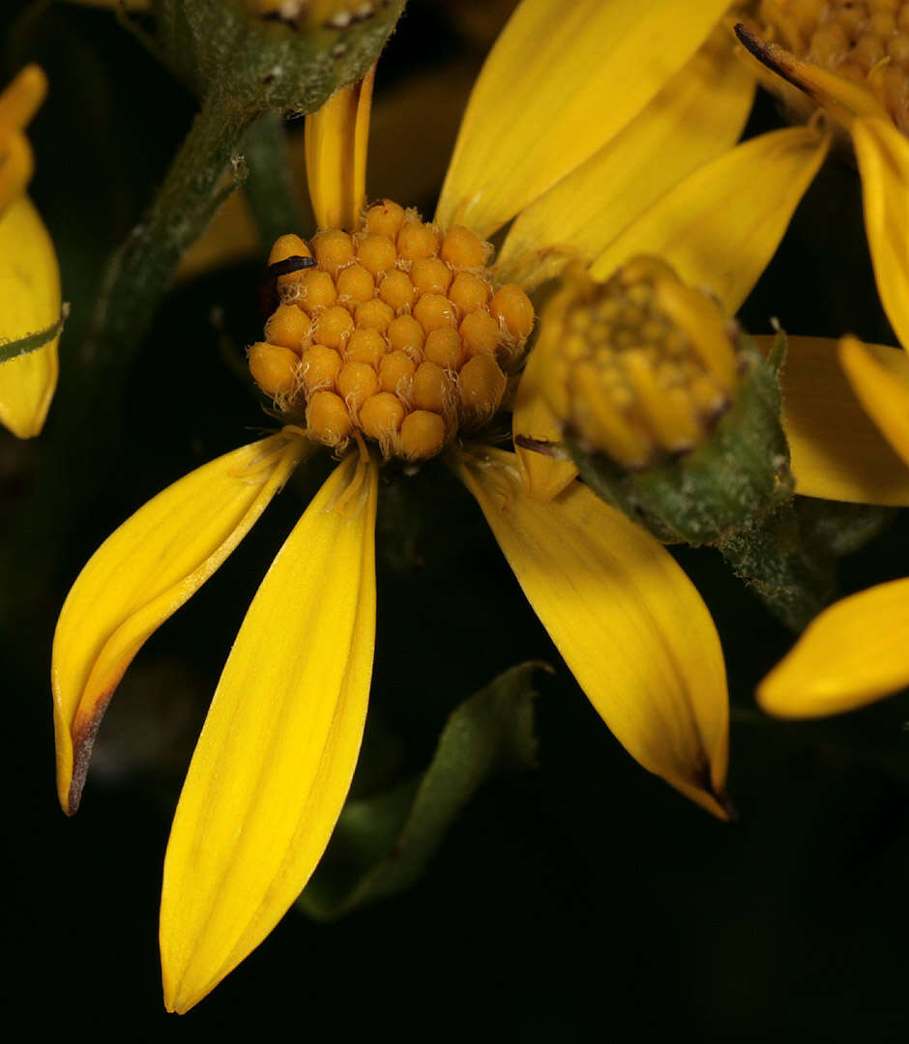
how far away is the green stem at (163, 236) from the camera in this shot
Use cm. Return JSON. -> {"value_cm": 6.7}
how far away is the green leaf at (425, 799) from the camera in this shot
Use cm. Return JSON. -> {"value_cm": 6.4}
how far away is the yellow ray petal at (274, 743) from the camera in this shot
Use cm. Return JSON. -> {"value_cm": 6.2}
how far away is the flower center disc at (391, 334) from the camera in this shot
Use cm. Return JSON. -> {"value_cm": 6.7}
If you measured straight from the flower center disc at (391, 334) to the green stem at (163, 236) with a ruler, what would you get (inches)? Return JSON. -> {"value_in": 0.3}
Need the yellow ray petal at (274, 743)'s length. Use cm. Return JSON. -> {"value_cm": 1.4}
